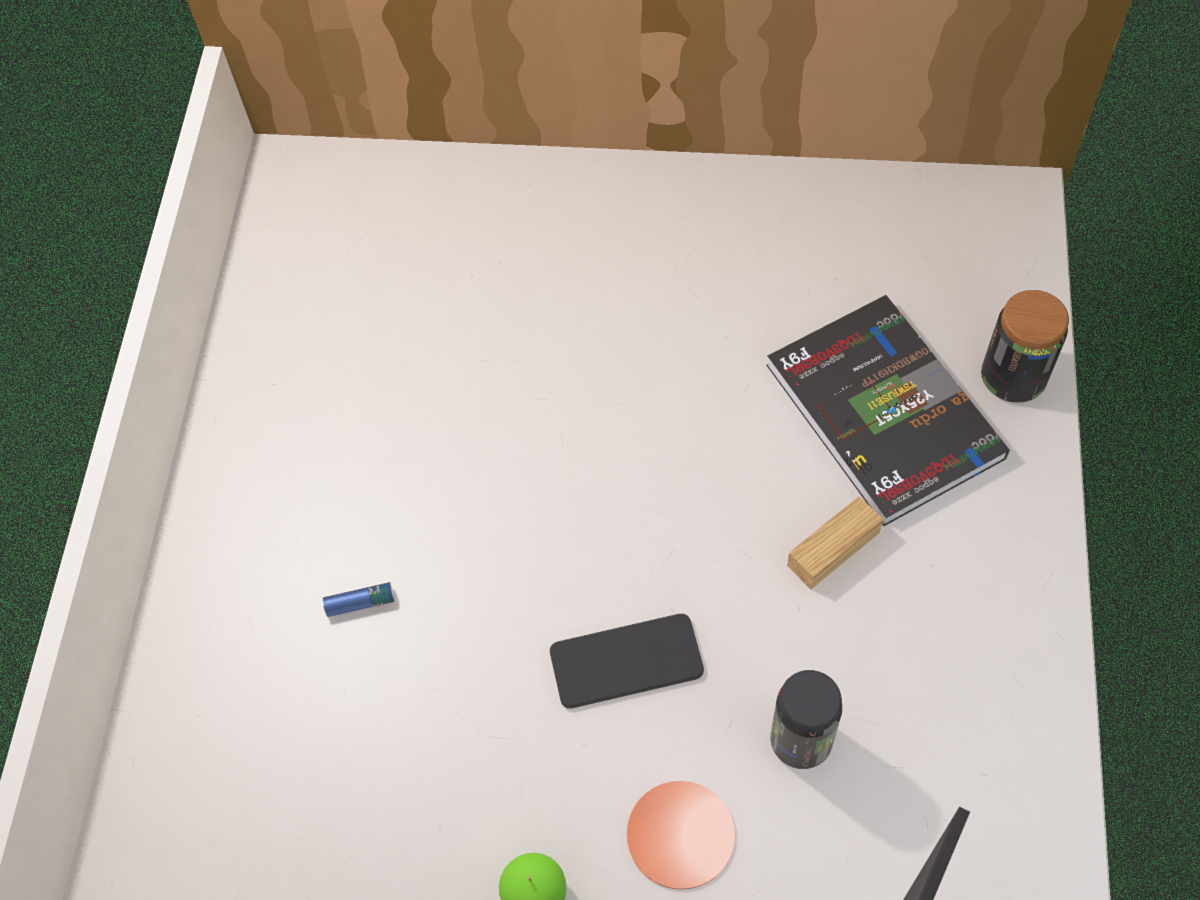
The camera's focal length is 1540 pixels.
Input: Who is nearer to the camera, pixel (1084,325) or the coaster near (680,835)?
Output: coaster near (680,835)
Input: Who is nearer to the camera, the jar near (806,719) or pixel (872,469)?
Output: jar near (806,719)
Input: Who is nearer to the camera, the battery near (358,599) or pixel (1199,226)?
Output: battery near (358,599)
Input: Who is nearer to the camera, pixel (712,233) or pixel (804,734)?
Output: pixel (804,734)
